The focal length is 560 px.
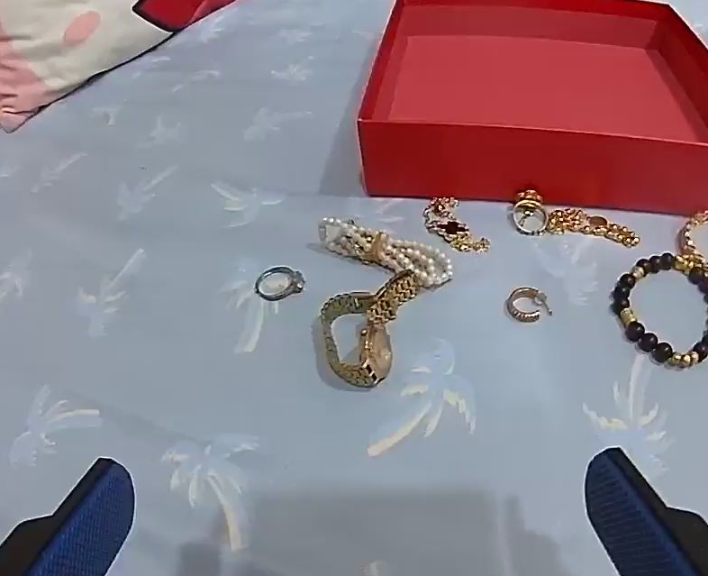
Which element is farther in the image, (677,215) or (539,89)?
(539,89)

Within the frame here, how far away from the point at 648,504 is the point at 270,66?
452 mm

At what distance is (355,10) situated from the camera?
50.8cm

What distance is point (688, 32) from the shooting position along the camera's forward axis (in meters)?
0.348

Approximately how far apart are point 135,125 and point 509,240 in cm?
30.9

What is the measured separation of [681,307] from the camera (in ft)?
0.776

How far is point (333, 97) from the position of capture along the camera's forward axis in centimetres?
40.0

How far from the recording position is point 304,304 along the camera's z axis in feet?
0.869

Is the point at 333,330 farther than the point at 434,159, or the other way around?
the point at 434,159

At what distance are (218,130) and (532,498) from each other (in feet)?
1.057

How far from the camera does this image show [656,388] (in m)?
0.210

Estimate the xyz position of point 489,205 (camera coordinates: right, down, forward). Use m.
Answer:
(0.075, -0.046, 0.300)

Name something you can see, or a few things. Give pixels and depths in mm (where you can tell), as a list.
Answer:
- light blue palm-print sheet [12, 286]: 299 mm
- red box [570, 152]: 264 mm
- small gold ring [524, 306]
- dark beaded bracelet [670, 308]
- silver ring [278, 283]
- pearl bracelet [426, 260]

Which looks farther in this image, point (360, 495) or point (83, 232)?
point (83, 232)

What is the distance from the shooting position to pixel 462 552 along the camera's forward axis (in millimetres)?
178

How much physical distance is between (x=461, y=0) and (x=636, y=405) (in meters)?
0.372

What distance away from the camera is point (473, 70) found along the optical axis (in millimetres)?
407

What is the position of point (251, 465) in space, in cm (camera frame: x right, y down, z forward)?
(-4.1, 7.0, 21.0)
